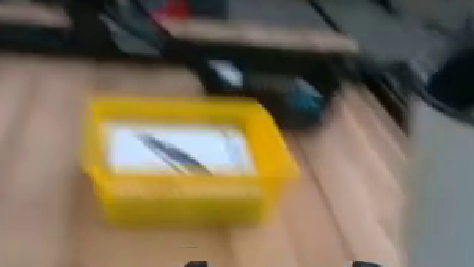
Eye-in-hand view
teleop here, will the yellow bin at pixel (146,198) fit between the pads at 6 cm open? No.
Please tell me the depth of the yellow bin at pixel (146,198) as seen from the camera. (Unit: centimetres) Approximately 36.6 cm.
